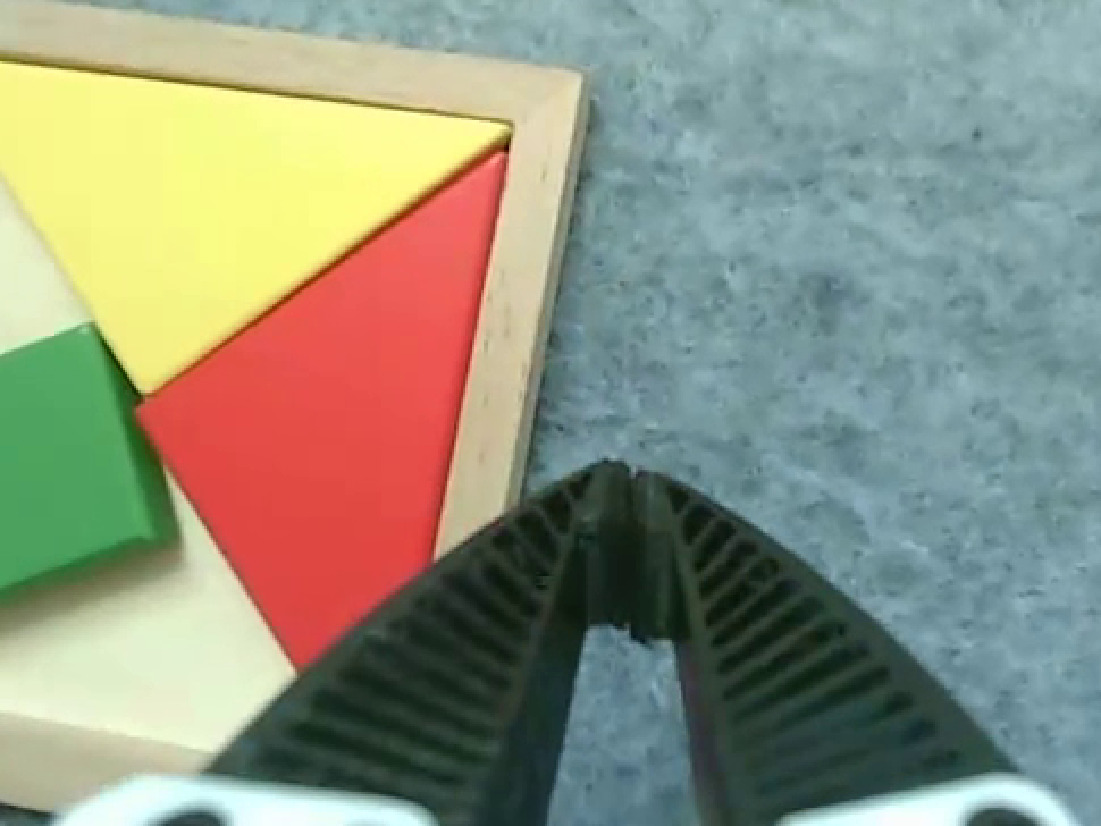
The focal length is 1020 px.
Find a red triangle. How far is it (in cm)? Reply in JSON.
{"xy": [305, 436], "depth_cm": 15.2}
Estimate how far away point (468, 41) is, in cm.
16.9
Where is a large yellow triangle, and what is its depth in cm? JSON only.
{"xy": [185, 203], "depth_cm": 15.8}
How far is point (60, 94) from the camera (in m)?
0.16
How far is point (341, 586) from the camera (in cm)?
14.9
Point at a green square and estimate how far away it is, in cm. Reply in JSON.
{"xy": [53, 470], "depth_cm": 15.3}
